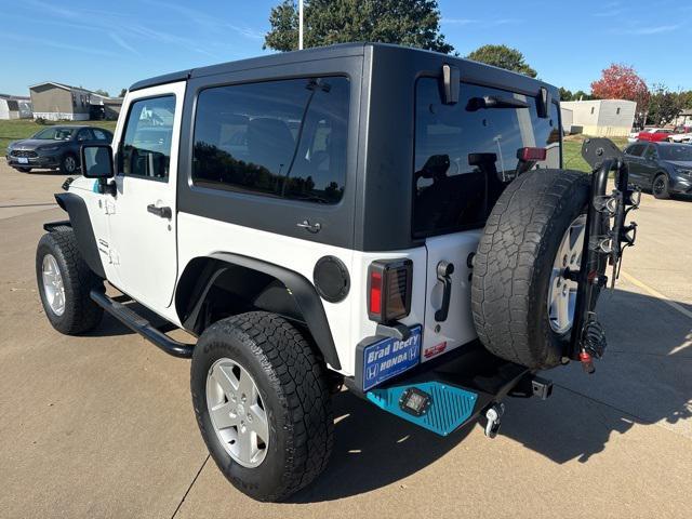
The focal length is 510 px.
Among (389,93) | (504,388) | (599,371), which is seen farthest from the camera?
(599,371)

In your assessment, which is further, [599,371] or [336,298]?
[599,371]

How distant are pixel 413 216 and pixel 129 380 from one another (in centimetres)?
262

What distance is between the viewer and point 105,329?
4.52 m

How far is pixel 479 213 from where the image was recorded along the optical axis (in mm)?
2549

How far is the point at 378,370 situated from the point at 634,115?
62.3m

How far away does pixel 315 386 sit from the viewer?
2.27m

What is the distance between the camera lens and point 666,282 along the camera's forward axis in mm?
6613

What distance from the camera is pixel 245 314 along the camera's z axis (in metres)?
2.52

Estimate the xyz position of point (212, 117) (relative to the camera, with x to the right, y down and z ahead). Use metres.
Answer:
(-0.73, -0.78, 2.79)

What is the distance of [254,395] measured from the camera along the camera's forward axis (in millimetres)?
2432

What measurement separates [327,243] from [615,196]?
1.29m

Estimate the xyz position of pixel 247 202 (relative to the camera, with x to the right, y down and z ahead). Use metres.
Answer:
(-0.49, -0.28, 2.51)

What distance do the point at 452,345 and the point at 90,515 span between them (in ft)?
6.20

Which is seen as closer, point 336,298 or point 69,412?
point 336,298

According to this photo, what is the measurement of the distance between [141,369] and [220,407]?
1.49 m

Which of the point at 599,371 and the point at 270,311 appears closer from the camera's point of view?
the point at 270,311

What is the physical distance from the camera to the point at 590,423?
3324 millimetres

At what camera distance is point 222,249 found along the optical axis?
2678 mm

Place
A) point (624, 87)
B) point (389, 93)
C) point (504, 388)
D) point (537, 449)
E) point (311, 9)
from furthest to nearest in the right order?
point (624, 87)
point (311, 9)
point (537, 449)
point (504, 388)
point (389, 93)

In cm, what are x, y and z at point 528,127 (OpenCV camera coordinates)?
(104, -75, 291)

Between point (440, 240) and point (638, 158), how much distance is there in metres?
16.5

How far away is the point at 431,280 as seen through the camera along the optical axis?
2236 millimetres
